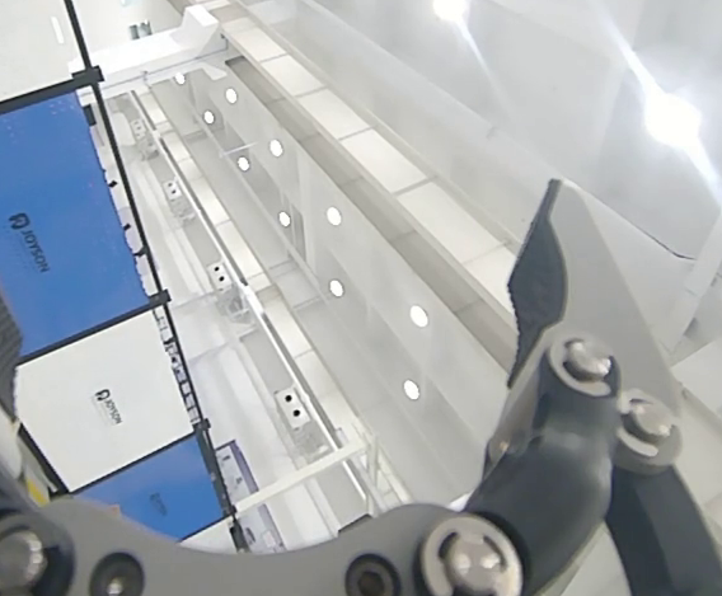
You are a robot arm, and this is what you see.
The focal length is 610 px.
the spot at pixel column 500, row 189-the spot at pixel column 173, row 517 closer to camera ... the spot at pixel column 173, row 517
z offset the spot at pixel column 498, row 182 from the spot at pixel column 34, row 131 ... 21.9 ft
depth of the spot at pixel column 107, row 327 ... 11.1 ft
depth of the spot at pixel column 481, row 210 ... 30.5 ft
